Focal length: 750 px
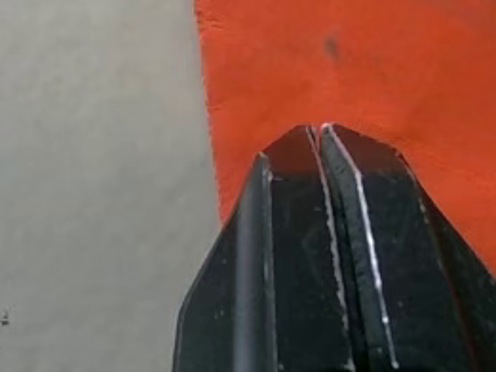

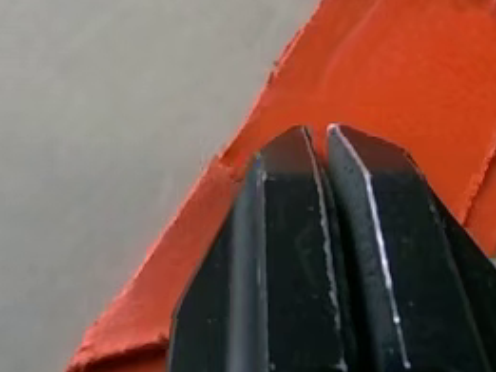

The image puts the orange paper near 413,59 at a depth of 111 mm.
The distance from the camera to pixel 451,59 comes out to 111 mm.
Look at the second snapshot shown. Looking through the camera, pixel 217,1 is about 115 mm away.
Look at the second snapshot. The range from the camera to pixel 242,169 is 106 mm.
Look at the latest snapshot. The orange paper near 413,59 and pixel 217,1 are 32 mm apart.
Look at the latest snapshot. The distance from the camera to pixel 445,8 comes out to 114 mm.
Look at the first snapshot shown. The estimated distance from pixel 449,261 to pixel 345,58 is 45 mm.
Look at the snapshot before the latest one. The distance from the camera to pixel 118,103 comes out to 108 mm.
